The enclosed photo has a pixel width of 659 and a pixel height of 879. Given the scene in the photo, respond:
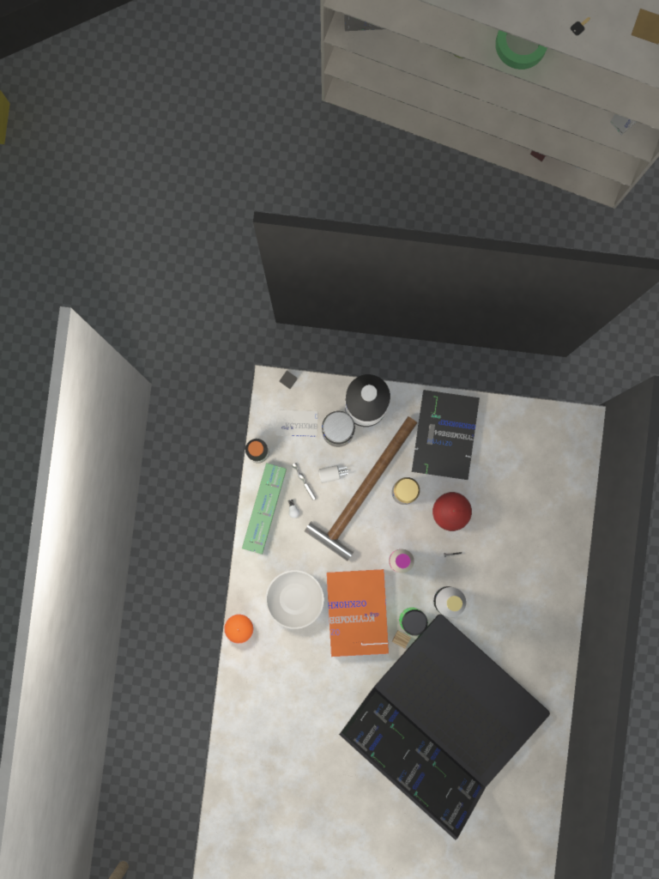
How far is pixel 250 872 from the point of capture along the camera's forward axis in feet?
11.897

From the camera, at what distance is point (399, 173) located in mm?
4662

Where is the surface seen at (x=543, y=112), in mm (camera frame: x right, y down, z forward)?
(502, -766, 4115)

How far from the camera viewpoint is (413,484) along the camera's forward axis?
3.543 m

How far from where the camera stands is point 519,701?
143.19 inches

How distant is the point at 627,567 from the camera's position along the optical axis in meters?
3.185

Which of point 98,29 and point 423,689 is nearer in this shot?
point 423,689

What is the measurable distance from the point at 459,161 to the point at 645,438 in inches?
66.60

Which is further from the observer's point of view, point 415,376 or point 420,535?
point 415,376

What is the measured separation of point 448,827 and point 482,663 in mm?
358

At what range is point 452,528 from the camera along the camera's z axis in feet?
11.856

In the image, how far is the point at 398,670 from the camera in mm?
3641

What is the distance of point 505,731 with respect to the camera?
3632 mm

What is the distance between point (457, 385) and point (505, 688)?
1.186 meters

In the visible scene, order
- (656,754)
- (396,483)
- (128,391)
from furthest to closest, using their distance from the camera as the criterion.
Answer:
(656,754) → (128,391) → (396,483)

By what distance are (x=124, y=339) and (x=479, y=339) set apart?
936 mm

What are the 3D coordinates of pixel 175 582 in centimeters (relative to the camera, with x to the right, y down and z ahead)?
(-40.3, 37.4, 459.2)

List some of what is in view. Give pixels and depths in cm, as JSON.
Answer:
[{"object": "cube", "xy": [288, 379], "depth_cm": 366.4}, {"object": "jar", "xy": [338, 428], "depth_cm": 355.6}]
